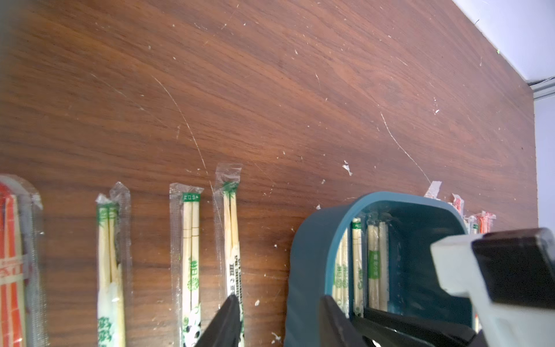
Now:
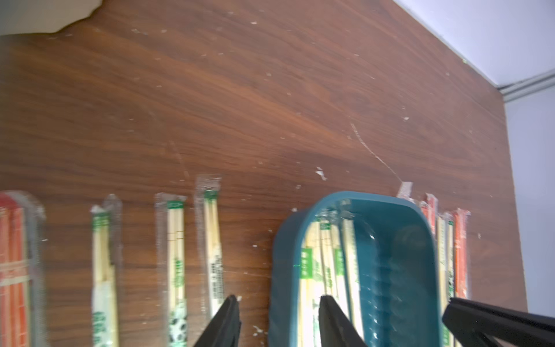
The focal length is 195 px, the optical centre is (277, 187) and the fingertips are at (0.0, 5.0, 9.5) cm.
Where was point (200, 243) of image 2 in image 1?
[217, 242]
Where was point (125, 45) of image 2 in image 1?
[136, 6]
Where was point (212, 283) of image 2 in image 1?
[230, 286]
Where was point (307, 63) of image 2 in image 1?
[337, 42]
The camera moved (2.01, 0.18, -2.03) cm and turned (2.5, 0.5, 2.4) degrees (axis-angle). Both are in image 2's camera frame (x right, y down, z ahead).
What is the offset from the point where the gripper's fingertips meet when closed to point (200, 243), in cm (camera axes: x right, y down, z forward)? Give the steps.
Same point in image 1: (217, 242)
Lens distortion: small
Without the rotation = (217, 242) rotated by (-2.5, -0.5, -2.4) degrees = (217, 254)
Shift in x = 217 − 200 = 17 px
Pixels from centre = 217 − 277 = -60 px
Depth = (focal length × move right − pixels from centre × move ahead) ÷ shift = (195 × 2.01 − (-60) × (-2.03)) ÷ 17 = (391.95 − 121.8) ÷ 17 = 270.15 ÷ 17 = 15.9 cm
Right of the camera ≈ -6.3 cm
Down from the camera ≈ 4.3 cm
Offset = (right, down, depth) − fingertips = (-6.3, 4.3, 15.9) − (0.0, 5.0, 9.5) = (-6.3, -0.7, 6.4) cm
Would the fingertips close on that exact spot? no
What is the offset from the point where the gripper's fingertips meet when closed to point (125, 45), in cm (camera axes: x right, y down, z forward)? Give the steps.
Same point in image 1: (136, 6)
Lens distortion: small
Without the rotation = (136, 6) rotated by (-2.5, -0.5, -2.4) degrees = (132, 26)
Shift in y = 26 − 45 = -19 px
Pixels from centre = 26 − 187 = -161 px
Depth = (focal length × move down − pixels from centre × move ahead) ÷ shift = (195 × 0.18 − (-161) × (-2.03)) ÷ (-19) = (35.1 − 326.83) ÷ (-19) = -291.73 ÷ (-19) = 15.4 cm
Right of the camera ≈ -12.0 cm
Down from the camera ≈ -10.5 cm
Offset = (right, down, depth) − fingertips = (-12.0, -10.5, 15.4) − (0.0, 5.0, 9.5) = (-12.0, -15.5, 5.9) cm
Would the fingertips close on that exact spot? no
